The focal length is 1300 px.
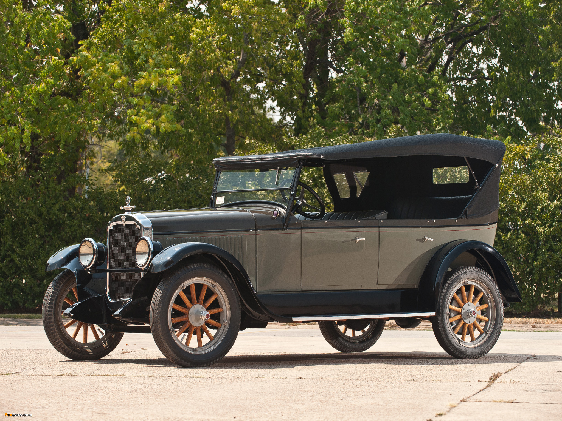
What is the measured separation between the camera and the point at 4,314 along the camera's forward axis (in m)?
24.0

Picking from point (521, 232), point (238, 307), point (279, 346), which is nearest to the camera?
point (238, 307)

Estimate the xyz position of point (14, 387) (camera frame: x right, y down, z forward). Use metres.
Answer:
(-1.83, 1.22, 8.94)

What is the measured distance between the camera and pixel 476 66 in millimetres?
40344

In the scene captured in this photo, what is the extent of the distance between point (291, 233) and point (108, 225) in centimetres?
173

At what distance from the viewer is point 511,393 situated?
8.67 m

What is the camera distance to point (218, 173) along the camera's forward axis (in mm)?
14406

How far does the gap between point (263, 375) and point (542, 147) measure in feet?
98.0

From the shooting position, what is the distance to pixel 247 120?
113 feet

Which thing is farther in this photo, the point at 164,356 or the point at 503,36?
the point at 503,36

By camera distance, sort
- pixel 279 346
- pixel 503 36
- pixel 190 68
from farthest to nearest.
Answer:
pixel 503 36 > pixel 190 68 > pixel 279 346

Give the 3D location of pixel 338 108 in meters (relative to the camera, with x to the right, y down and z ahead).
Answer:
(1.57, -2.78, 35.25)

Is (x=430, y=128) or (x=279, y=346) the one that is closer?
(x=279, y=346)

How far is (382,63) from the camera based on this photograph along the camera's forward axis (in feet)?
116

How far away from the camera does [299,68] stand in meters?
35.2

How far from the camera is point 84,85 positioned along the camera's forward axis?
29094mm

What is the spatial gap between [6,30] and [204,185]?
4.98m

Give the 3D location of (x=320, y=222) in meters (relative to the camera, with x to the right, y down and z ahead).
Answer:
(0.38, 0.12, 12.58)

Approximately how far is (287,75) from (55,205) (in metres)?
13.4

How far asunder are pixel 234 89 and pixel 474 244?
21.0 meters

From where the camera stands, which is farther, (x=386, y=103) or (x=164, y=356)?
(x=386, y=103)

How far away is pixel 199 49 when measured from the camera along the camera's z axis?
3147cm

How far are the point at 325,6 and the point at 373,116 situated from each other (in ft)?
10.5
